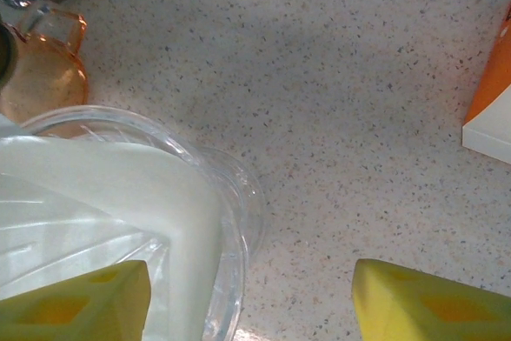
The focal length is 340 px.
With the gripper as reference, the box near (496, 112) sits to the right.
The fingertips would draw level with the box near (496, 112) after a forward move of 147 mm.
